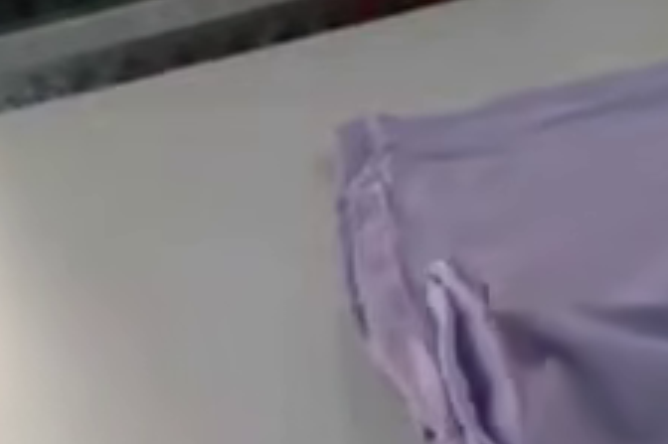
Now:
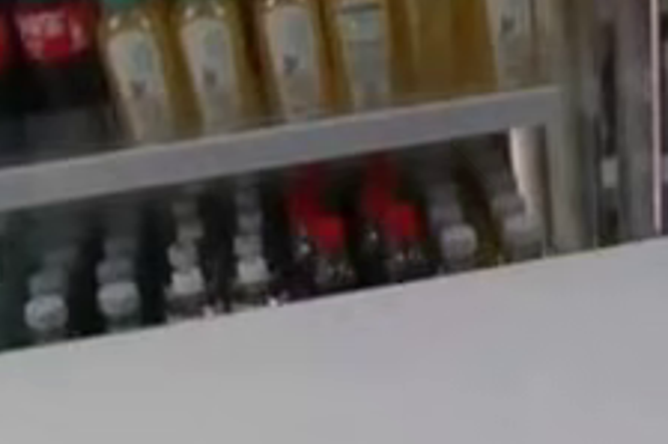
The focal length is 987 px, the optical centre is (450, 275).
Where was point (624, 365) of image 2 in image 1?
[536, 38]
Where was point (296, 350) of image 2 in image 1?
[317, 58]
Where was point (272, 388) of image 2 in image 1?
[298, 77]
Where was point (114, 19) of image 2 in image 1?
out of view
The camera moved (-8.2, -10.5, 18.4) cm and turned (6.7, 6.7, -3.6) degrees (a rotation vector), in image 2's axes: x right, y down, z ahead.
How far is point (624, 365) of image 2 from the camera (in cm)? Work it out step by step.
In image 1: (536, 38)
Lens distortion: small
With the camera's turn undone = (536, 38) rotated by (-6.7, -6.7, 3.6) degrees = (430, 160)
Parallax in y = 160 - 365 = -205 px
Pixels from centre = 160 - 275 = -115 px
Depth = (focal length * move down - pixels from centre * move ahead) / parallax = (987 * (-10.5) - (-115) * 18.4) / (-205) = (-10363.5 - (-2116)) / (-205) = -8247.5 / (-205) = 40.2 cm
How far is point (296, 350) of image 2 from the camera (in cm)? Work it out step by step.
In image 1: (317, 58)
Lens distortion: small
With the camera's turn undone = (317, 58) rotated by (-6.7, -6.7, 3.6) degrees = (211, 162)
Parallax in y = 162 - 350 = -188 px
Pixels from centre = 162 - 275 = -113 px
Depth = (focal length * move down - pixels from centre * move ahead) / parallax = (987 * (-10.5) - (-113) * 18.4) / (-188) = (-10363.5 - (-2079.2)) / (-188) = -8284.3 / (-188) = 44.1 cm
